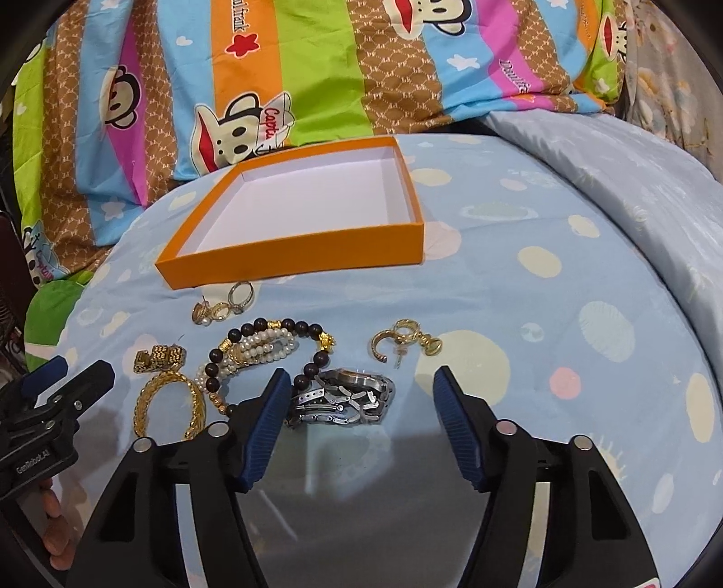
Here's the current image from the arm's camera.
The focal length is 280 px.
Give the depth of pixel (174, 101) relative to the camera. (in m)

0.360

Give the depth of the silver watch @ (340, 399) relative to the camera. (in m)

0.121

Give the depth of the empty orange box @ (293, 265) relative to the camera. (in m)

0.185

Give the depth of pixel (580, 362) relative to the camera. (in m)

0.117

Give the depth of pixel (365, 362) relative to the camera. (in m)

0.140

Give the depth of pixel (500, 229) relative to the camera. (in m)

0.198

